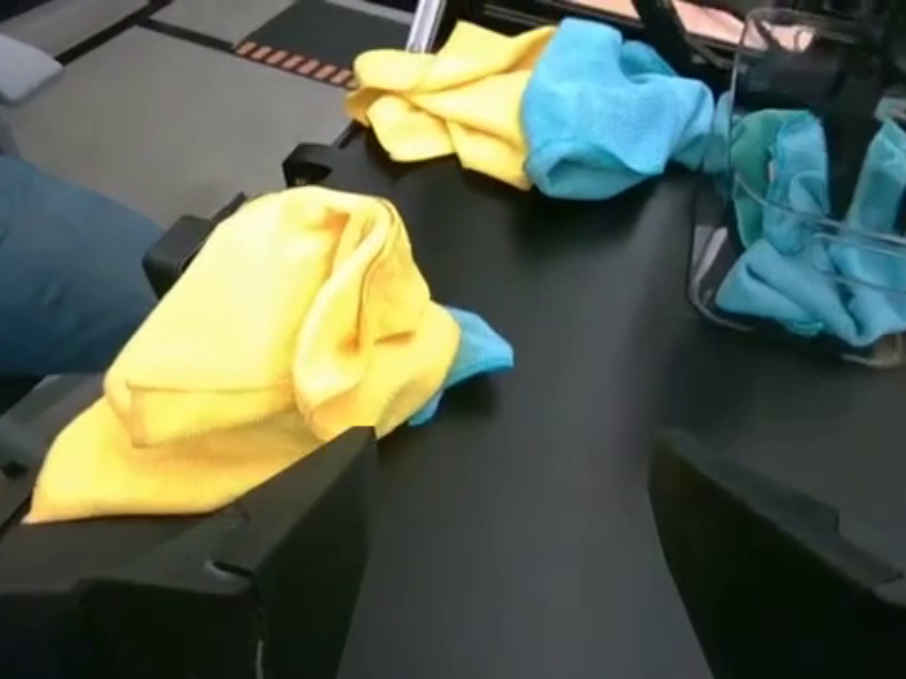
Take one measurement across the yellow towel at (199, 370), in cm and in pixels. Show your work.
Physical size: about 20.1 cm
Endpoints: (63, 431), (419, 272)
Apparent size = sqrt((419 - 63)^2 + (431 - 272)^2) = 390 px
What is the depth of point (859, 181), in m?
0.379
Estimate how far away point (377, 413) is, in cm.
30.4
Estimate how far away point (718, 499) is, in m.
0.082
